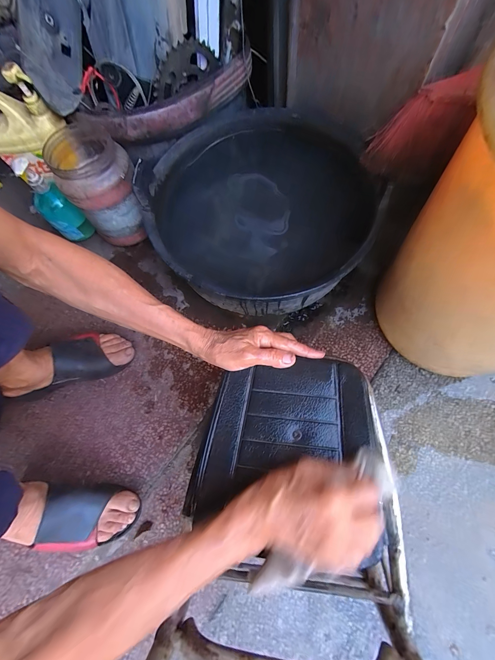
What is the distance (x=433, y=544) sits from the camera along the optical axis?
37.8 cm

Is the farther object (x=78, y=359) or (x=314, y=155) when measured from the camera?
(x=314, y=155)

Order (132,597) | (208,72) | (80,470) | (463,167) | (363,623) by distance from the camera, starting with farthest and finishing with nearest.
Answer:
(208,72)
(80,470)
(363,623)
(463,167)
(132,597)

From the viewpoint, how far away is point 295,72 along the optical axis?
56.5cm

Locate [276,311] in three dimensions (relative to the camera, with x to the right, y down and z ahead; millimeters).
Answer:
(56, -31, 489)

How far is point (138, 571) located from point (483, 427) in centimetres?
55.7

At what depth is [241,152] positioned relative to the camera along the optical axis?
1.946ft

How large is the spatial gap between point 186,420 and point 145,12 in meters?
0.665

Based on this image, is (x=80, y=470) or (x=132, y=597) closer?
(x=132, y=597)

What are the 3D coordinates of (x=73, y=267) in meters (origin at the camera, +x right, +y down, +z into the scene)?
(-0.193, -0.067, 0.301)

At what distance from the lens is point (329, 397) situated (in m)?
0.313

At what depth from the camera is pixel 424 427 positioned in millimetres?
439

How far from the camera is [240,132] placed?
57.7cm

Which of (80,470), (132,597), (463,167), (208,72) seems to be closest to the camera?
(132,597)

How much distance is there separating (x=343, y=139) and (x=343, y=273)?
1.052 ft

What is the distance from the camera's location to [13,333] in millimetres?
290

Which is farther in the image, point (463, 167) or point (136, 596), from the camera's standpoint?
point (463, 167)

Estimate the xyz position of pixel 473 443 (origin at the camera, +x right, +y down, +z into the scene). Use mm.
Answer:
(395, 201, 423)

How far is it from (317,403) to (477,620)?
425mm

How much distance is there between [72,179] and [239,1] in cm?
44.4

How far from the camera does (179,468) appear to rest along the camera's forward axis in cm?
45.1

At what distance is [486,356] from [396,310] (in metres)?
0.134

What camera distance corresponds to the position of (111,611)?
192 millimetres
